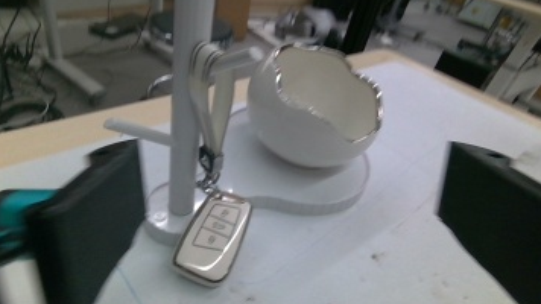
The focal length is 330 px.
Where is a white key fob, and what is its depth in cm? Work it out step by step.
Pixel: (210, 242)
Edges: (189, 225), (238, 249)
Size in pixels = √((238 − 189)² + (249 − 225)²) = 55 px
True size ≈ 4.0 cm
Distance from the camera = focal length × true size ÷ size in pixels = 330 × 4.0 ÷ 55 = 24.0 cm
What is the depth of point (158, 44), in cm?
198.2
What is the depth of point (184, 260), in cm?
21.9
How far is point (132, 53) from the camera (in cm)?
195.0
